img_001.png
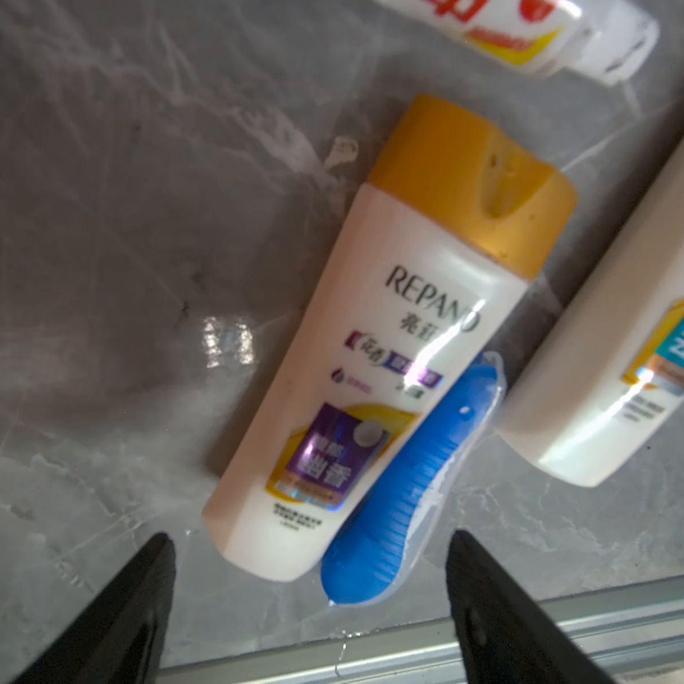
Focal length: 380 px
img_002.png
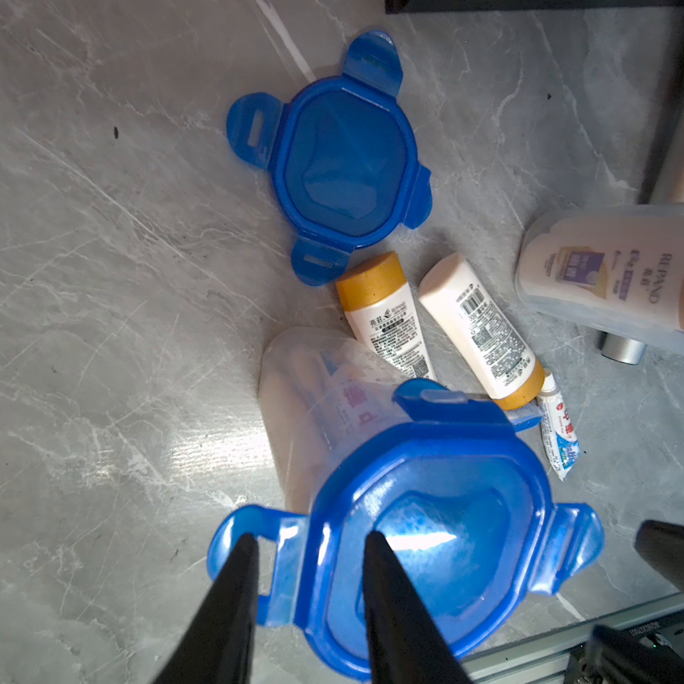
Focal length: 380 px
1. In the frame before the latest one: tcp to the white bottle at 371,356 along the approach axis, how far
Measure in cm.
Measured along the approach axis, the fingertips are short of the white bottle at 371,356 by 1.0 cm.
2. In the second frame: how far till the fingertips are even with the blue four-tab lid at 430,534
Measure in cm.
Along where the gripper points, the separation between its tips and the blue four-tab lid at 430,534 is 1.2 cm.
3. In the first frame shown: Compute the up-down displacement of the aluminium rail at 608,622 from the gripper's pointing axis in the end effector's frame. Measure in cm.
To line the gripper up with the aluminium rail at 608,622 in its own frame, it must move 13.8 cm down.
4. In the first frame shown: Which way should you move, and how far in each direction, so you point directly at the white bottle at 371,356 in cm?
The planar move that aligns the end effector with the white bottle at 371,356 is 1.2 cm to the right and 4.7 cm up.
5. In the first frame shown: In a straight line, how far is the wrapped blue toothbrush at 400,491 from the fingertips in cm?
Distance from the fingertips to the wrapped blue toothbrush at 400,491: 3.9 cm.
